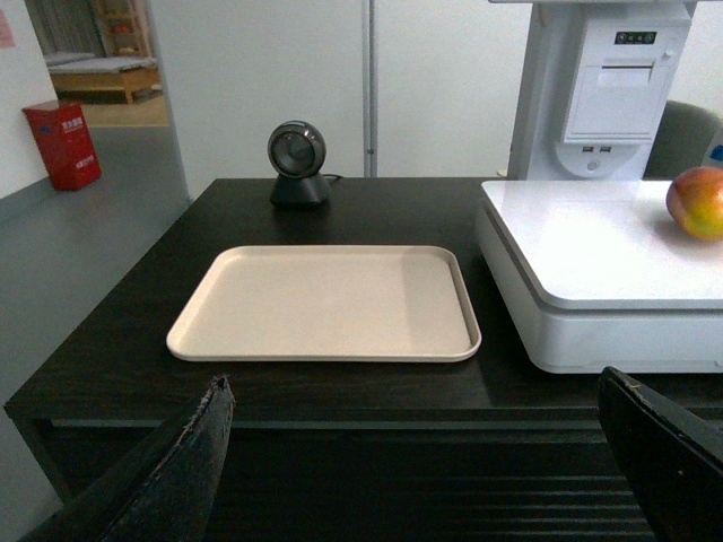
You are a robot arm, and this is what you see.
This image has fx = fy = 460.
A string stretched from pixel 404,378 to pixel 574,60 would measure 0.45 meters.
A string stretched from pixel 650,76 to pixel 313,496 would measure 0.62 meters.
A string stretched from pixel 562,44 to pixel 275,452 would measure 0.58 meters.
Between pixel 562,44 and pixel 313,496, the lens is nearest to pixel 313,496.
The distance between the lens and pixel 574,60 is 0.56 meters.
